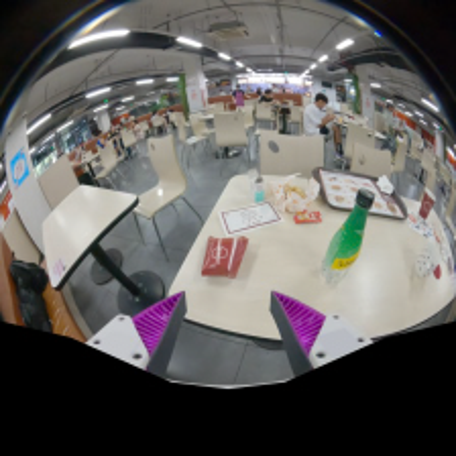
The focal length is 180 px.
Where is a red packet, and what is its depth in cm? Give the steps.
Location: (224, 255)
Opposite edges: (205, 255), (243, 258)
Size in the image = √((243 − 205)² + (258 − 255)²) = 38 px
Real size ≈ 8.5 cm
Depth = focal length × real size / size in the image = 180 × 8.5 / 38 = 40.3 cm
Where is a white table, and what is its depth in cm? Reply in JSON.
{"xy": [265, 286], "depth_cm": 35.2}
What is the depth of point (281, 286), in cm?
34.6
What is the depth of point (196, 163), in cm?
293.7
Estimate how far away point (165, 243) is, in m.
1.607
